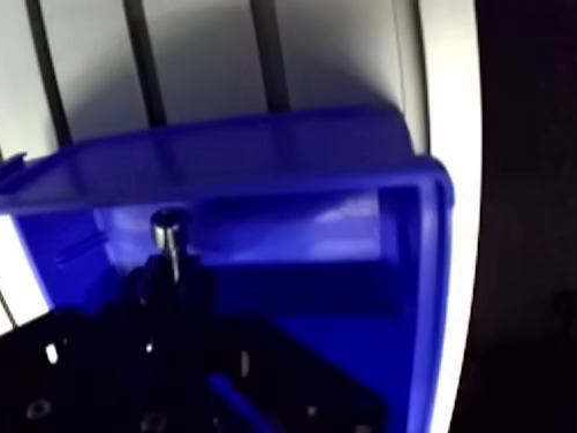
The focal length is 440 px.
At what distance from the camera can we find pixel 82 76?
0.17 metres

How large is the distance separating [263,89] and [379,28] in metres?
0.05

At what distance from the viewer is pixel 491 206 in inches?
43.05

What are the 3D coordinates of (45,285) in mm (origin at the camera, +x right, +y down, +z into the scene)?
(-108, 30, 174)

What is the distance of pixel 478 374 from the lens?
133.8 centimetres

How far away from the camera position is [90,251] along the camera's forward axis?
0.19 meters

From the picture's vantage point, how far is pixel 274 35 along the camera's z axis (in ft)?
0.50

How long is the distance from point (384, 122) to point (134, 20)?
10.6 centimetres

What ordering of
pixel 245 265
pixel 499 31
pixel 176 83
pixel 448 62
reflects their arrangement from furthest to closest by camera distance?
pixel 499 31 → pixel 245 265 → pixel 176 83 → pixel 448 62

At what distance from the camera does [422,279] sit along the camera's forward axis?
0.10 metres

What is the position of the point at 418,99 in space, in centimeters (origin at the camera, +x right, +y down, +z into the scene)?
(4.9, -4.3, 15.5)

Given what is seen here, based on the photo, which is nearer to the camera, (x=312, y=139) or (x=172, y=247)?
(x=312, y=139)

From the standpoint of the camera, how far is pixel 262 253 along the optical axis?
0.18 meters

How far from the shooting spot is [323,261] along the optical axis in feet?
0.59

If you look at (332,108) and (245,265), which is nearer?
(332,108)

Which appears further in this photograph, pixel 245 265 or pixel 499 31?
pixel 499 31

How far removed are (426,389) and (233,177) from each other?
78 mm

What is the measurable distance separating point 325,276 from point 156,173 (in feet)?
0.32

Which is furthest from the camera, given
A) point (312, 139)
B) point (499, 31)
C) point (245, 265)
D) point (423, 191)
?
point (499, 31)

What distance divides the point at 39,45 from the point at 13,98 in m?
0.03

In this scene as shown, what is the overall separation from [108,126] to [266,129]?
0.08m

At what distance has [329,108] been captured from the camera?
0.503ft

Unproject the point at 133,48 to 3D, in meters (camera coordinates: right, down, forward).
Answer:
(-0.061, -0.067, 0.158)
